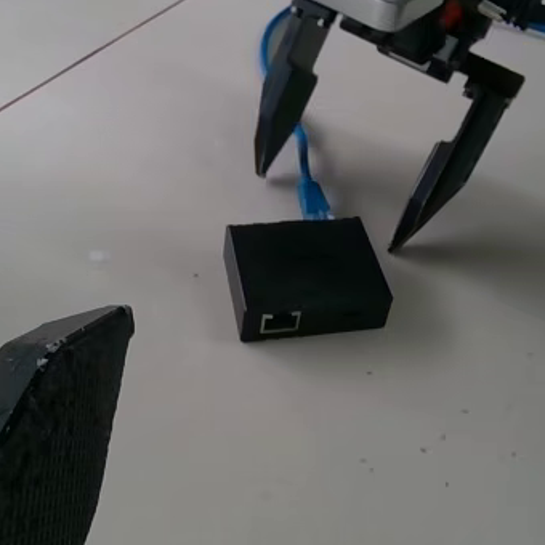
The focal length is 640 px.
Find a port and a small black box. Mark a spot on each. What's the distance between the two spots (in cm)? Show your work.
Port: at (276, 322), depth ~ 23.1 cm
Small black box: at (303, 276), depth ~ 23.9 cm
Gap in the image plane ~ 2.0 cm
Depth gap = 23.9 - 23.1 = 0.8 cm
Straight-line distance = sqrt(gap in the image plane**2 + depth gap**2) = sqrt(2.0**2 + 0.8**2) = 2.2 cm
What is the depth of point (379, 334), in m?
0.243
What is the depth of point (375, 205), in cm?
29.3
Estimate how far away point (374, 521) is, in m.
0.194
